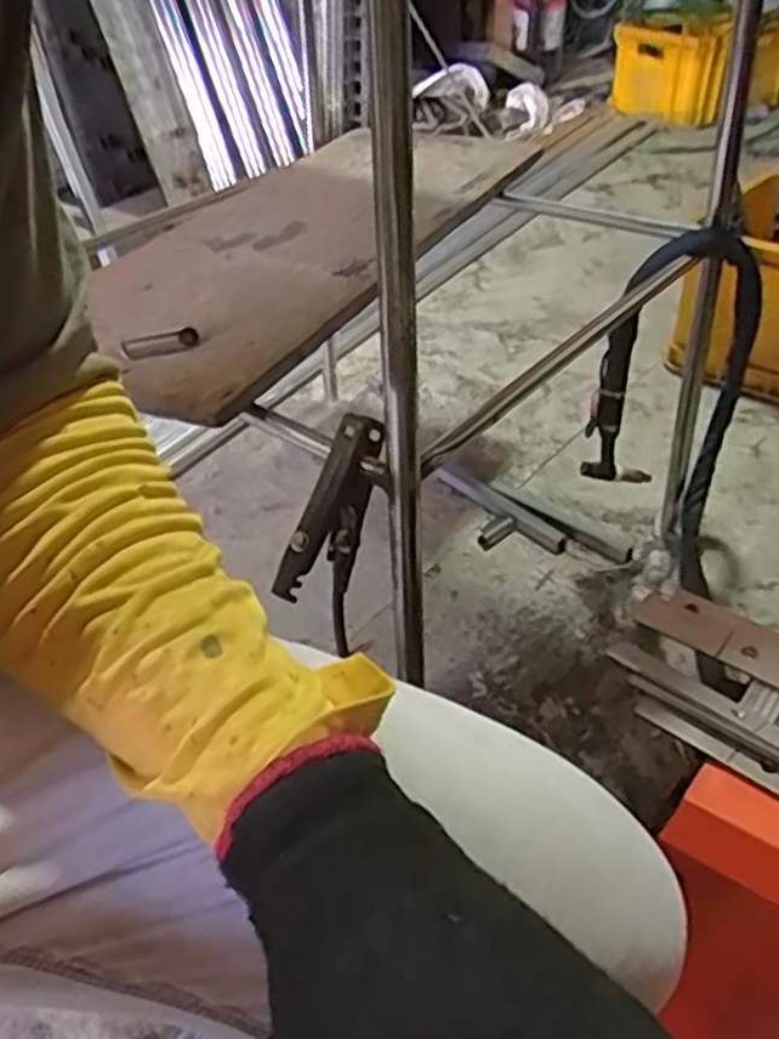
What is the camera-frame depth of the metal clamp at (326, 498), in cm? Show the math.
Edge pixels: (373, 418), (295, 602)
Actual size across the view ≈ 15.8 cm
Size in pixels = sqrt((373 - 295)^2 + (602 - 418)^2) = 200 px
Focal length ≈ 880 px
Distance = focal length * actual size / size in pixels = 880 * 15.8 / 200 = 69.5 cm
